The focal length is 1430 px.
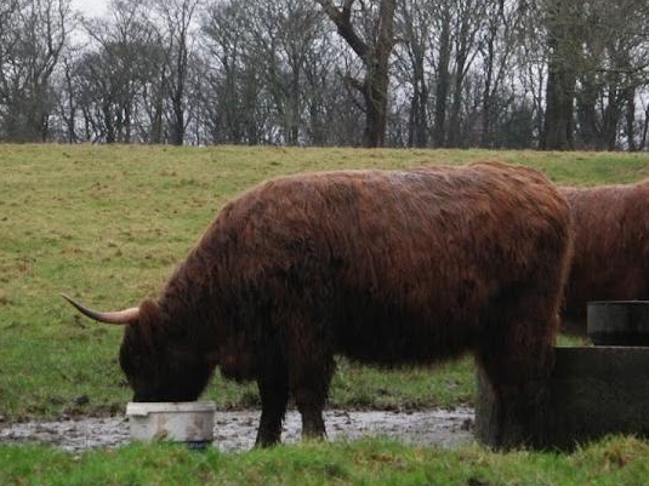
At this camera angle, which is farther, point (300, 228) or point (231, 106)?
point (231, 106)

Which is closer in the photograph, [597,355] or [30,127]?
[597,355]

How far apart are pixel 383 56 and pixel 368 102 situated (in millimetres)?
3836

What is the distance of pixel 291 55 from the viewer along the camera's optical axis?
155 feet

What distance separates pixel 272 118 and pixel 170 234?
77.3 ft

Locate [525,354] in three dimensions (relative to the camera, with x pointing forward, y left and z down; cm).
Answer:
(1083, -153, 85)

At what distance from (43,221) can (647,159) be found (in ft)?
50.9

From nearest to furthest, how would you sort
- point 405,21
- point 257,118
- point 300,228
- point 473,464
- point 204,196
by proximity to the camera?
1. point 473,464
2. point 300,228
3. point 204,196
4. point 405,21
5. point 257,118

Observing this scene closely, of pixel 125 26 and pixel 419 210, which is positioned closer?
pixel 419 210

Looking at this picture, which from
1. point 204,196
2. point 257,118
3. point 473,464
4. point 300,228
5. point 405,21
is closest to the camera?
point 473,464

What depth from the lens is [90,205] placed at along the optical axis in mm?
28914

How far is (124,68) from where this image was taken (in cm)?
5318

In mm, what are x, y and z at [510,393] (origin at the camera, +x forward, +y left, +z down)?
(10824, -1407, 1139)

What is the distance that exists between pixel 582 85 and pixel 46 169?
15261 mm

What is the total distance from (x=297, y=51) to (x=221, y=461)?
3920 cm

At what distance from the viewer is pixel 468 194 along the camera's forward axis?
11002mm

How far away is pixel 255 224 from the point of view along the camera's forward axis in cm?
1058

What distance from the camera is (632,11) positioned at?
29967 millimetres

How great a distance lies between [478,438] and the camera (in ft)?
38.0

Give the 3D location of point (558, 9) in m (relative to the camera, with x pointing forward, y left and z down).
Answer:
(31.16, -5.15, -5.15)

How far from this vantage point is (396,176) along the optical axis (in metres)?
11.1

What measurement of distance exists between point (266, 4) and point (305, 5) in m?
3.44

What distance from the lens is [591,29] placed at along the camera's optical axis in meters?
31.0
